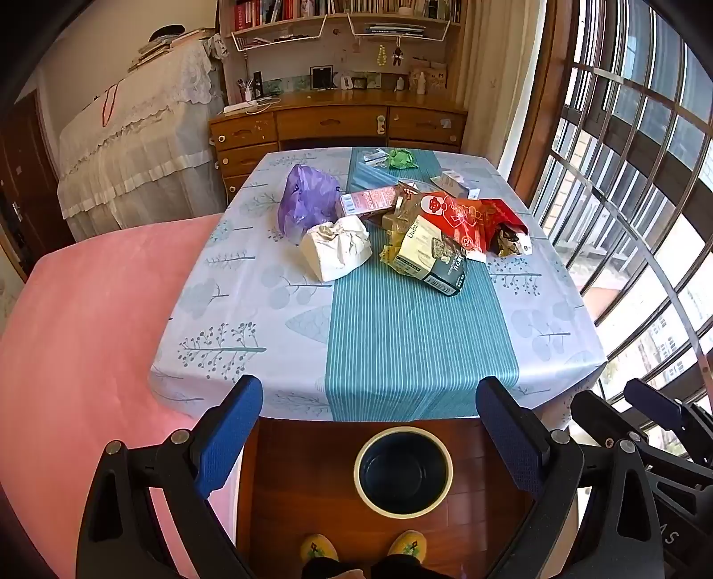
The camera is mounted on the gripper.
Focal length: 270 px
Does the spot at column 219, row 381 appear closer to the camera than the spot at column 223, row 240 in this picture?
yes
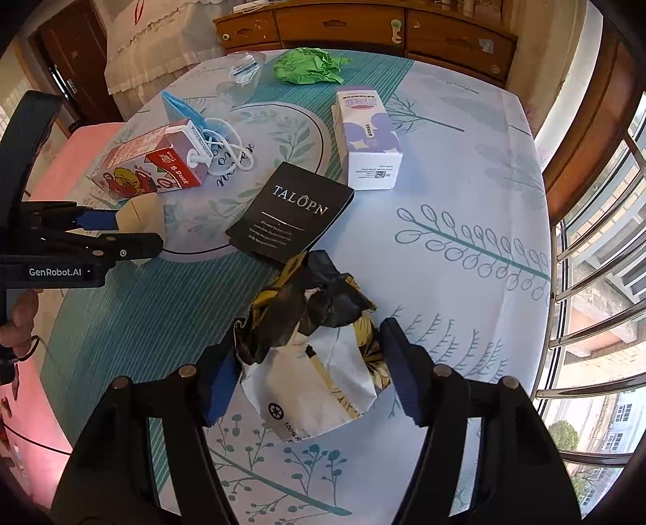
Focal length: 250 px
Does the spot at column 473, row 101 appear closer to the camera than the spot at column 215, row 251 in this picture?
no
